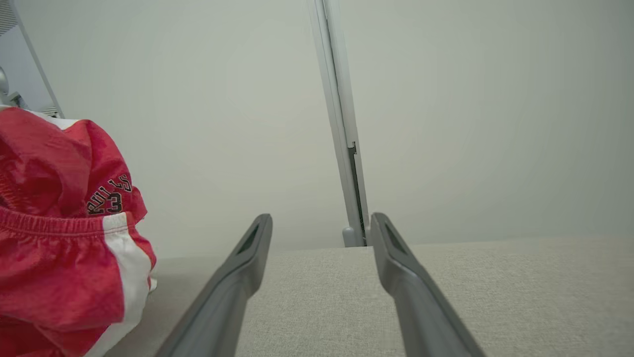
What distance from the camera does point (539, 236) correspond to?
61.1 cm

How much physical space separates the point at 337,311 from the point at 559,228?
671 mm

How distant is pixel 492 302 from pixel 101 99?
44.08 inches

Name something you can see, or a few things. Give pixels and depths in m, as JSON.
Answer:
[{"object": "grey vertical wall post", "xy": [342, 124], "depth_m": 0.652}]

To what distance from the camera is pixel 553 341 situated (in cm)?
20.4

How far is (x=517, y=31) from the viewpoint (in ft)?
1.621

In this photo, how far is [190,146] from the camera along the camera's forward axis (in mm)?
770

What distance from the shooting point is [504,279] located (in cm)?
28.9

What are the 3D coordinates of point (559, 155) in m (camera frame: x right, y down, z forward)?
(0.572, -0.052, 0.546)

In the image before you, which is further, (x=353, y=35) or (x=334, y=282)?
(x=353, y=35)

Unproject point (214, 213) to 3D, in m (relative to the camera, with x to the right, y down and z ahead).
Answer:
(-0.347, 0.124, 0.837)

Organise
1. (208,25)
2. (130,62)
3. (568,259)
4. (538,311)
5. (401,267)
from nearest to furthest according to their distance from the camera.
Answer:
(401,267)
(538,311)
(568,259)
(208,25)
(130,62)

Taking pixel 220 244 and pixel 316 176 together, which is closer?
pixel 316 176

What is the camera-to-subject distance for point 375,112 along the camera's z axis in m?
0.620

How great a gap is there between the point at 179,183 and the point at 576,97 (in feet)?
3.620

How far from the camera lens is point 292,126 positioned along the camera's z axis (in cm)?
67.9

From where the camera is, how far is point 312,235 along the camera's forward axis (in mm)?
778

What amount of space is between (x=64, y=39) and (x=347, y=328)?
1.156m
